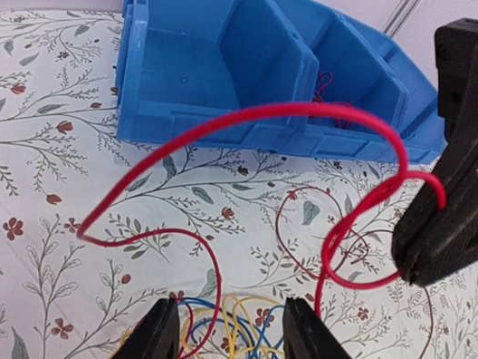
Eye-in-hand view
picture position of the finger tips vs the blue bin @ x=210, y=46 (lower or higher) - lower
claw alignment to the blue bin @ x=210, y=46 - left: 3.0 cm; up: 4.7 cm
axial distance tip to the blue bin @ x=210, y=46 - 37.4 cm
